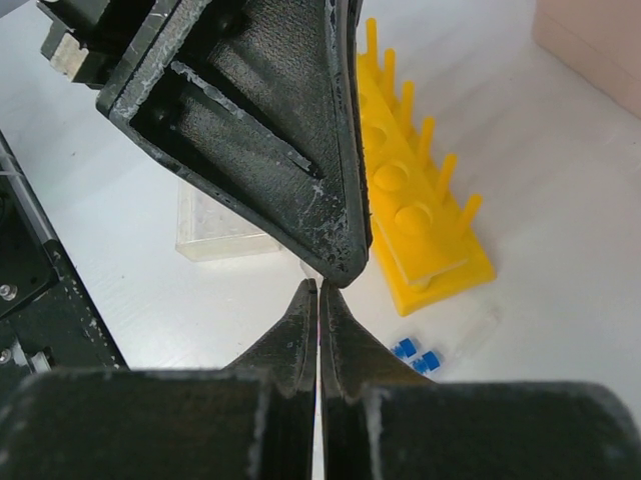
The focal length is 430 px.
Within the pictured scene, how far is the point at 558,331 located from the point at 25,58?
0.588 meters

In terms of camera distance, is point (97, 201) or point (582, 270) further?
point (97, 201)

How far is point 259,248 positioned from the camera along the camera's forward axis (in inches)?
13.85

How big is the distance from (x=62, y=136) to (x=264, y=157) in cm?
39.5

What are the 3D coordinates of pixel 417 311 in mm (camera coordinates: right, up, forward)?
(73, -54, 326)

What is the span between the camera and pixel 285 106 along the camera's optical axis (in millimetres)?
120

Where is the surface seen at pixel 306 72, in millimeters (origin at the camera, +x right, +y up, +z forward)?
(-4, 45, 116)

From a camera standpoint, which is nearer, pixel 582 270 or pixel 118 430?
pixel 118 430

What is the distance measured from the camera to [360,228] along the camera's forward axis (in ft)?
0.427

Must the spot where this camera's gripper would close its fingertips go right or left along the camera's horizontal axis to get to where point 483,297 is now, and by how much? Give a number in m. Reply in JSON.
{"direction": "right", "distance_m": 0.123}

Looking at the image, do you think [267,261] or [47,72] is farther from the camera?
[47,72]

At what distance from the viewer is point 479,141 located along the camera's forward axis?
1.206 feet

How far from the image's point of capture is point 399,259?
0.818 feet

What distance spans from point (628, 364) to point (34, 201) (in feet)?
1.679

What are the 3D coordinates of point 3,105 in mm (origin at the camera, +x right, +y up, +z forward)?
(-334, 142, 453)

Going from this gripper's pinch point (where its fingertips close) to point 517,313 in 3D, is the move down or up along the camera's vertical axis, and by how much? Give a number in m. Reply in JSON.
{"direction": "down", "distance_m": 0.037}

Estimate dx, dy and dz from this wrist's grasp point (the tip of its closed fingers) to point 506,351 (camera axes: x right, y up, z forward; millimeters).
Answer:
(134, -63, 158)

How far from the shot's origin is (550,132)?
36.2 cm

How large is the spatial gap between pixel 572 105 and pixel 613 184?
7.9 cm

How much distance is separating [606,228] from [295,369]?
0.339 m

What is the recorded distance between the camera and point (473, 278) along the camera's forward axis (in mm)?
319

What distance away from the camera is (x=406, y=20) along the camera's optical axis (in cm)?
42.3

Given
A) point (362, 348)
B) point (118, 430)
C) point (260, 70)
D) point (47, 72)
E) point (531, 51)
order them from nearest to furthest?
1. point (118, 430)
2. point (362, 348)
3. point (260, 70)
4. point (531, 51)
5. point (47, 72)

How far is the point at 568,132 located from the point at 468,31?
137 mm

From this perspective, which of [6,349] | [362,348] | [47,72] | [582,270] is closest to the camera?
[362,348]

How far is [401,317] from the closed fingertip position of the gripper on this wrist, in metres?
0.191

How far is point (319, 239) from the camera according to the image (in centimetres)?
13.2
